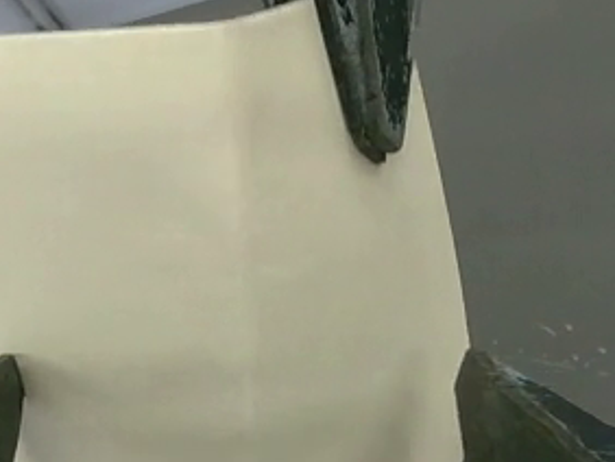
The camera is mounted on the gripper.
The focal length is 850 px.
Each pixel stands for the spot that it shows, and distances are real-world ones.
Could you work out the distance between point (483, 177) and point (147, 11)? Roughly is fine.

53 cm

depth from camera for point (227, 356)
Roughly is fine.

13 cm

Could you figure out which of point (151, 208) and point (147, 11) is farther away?

point (147, 11)

Depth estimate for point (302, 79), please. Roughly is fine.

13 cm

Estimate the real-world distance between point (227, 356) and point (302, 79). Roughly is fine.

4 cm

Find the depth of point (179, 232). Roughly is fine.

12 cm

Guess how far point (206, 341) is from the lens. Roughly is fine.

13 cm

What distance is point (483, 177) from the camera at? Roughly is fine.

57 cm

